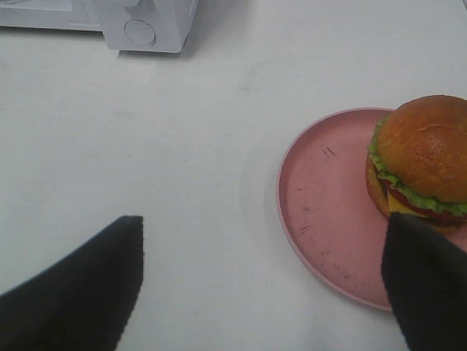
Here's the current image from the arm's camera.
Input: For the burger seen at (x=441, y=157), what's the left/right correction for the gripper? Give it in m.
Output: Best guess: 0.138 meters to the right.
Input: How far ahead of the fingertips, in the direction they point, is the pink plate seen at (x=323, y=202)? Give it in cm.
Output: 24.0 centimeters.
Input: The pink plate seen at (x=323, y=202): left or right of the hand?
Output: Right, as far as I can tell.
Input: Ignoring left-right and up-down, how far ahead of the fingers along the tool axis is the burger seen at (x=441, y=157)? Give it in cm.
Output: It's 18.3 centimeters.
